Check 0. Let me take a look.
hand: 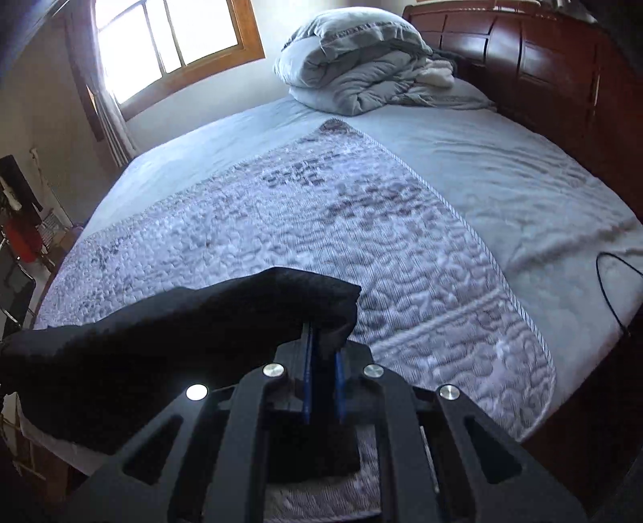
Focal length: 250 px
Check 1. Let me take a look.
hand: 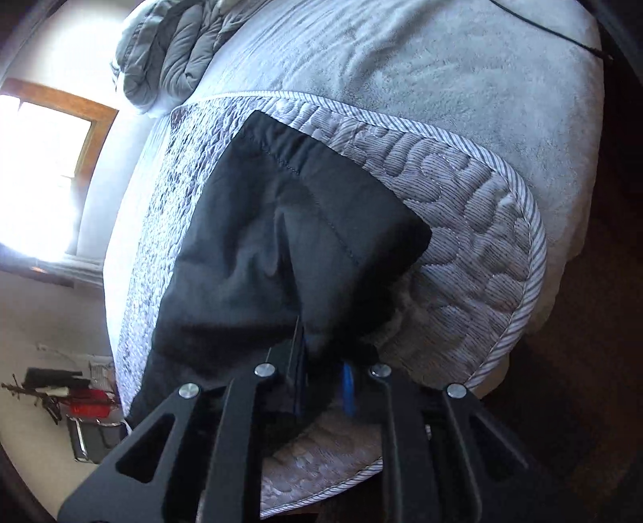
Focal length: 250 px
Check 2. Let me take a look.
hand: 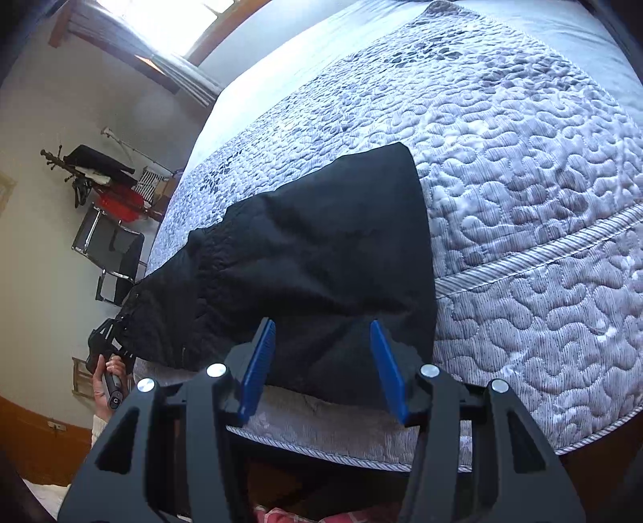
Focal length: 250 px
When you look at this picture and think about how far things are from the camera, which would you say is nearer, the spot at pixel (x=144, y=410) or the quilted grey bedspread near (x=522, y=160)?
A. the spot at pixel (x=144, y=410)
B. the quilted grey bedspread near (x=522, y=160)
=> A.
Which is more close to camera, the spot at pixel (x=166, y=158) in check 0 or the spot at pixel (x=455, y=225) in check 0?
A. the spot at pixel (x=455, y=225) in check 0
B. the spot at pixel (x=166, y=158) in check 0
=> A.
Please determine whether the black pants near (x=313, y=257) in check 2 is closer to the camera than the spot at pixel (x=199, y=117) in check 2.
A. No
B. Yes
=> B.
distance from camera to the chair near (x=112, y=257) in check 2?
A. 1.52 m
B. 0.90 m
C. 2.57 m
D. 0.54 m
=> A.
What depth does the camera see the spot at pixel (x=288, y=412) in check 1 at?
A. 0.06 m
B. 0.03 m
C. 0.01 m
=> A.
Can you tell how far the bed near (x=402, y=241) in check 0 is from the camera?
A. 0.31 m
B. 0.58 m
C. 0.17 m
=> A.
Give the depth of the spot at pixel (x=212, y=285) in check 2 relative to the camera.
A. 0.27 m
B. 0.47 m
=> A.
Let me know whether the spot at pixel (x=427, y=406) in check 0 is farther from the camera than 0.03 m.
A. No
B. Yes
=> B.
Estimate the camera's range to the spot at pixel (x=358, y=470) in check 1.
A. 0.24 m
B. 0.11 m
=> B.
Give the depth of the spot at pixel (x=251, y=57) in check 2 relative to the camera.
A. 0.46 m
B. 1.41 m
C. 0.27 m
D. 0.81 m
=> B.
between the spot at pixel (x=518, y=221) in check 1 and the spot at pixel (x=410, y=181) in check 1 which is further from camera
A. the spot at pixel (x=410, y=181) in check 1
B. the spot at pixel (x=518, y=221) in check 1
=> A.
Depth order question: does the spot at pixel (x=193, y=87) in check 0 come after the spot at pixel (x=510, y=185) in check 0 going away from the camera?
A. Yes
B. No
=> A.
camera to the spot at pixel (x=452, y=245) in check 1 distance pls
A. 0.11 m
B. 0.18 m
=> A.
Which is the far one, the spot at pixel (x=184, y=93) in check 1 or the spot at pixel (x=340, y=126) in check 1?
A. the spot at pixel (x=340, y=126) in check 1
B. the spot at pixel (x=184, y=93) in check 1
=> B.
